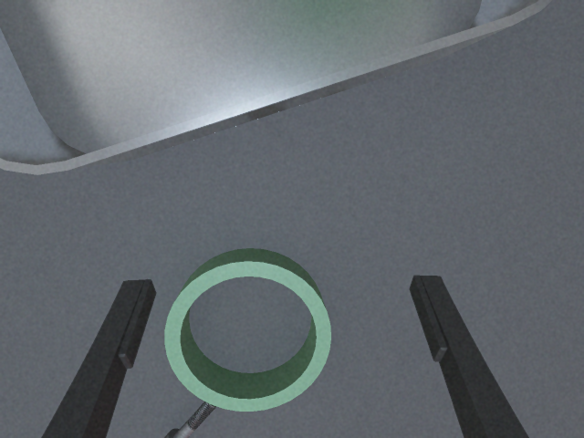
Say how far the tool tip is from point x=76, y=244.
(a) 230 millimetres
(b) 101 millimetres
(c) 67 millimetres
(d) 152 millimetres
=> d
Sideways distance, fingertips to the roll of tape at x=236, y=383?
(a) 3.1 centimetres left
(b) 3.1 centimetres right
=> a
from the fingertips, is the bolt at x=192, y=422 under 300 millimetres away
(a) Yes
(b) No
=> a
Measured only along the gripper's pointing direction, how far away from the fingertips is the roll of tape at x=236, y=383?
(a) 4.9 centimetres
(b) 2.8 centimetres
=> b
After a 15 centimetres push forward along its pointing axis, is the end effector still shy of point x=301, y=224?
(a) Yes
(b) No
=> b
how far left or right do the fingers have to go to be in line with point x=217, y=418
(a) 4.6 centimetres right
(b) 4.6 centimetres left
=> b
